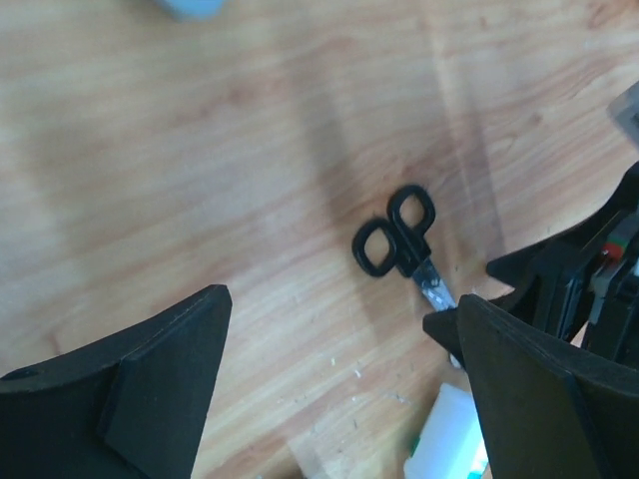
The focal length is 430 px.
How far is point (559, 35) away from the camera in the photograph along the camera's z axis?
0.310m

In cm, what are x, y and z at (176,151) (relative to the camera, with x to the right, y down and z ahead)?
(-6.4, -3.9, 19.6)

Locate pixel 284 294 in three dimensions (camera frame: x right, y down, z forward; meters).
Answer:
(-0.018, 0.029, 0.231)

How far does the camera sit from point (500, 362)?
0.343ft

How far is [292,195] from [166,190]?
0.202 ft

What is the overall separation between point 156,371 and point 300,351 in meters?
0.150

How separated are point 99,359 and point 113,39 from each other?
0.146 meters

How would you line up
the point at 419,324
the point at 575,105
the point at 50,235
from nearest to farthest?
the point at 50,235, the point at 419,324, the point at 575,105

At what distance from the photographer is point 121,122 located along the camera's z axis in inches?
7.25

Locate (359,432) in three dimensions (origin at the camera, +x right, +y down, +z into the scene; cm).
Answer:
(2.6, 12.1, 26.8)

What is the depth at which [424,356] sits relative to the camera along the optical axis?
28.6 centimetres

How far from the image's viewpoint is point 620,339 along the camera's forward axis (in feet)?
0.562

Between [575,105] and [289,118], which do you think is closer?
[289,118]

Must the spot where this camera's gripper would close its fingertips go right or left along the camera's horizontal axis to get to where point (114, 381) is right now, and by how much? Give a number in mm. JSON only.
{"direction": "left", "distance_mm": 44}

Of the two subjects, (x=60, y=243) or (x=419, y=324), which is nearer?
(x=60, y=243)

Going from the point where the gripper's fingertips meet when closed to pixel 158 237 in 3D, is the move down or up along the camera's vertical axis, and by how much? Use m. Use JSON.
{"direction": "up", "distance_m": 0.021}

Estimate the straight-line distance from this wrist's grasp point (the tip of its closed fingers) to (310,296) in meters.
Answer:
0.091

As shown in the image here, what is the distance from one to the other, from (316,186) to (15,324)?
145 mm

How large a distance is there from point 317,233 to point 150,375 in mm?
150

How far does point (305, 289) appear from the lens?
0.236 metres

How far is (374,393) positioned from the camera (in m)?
0.270

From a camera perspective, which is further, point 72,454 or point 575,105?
point 575,105

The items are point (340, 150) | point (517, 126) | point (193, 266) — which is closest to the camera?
point (193, 266)

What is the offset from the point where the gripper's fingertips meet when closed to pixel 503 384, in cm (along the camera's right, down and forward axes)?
(3.7, 1.5, -4.7)

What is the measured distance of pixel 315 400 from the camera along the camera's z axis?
0.248m

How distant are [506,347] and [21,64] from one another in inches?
7.57

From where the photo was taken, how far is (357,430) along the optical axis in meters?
0.267
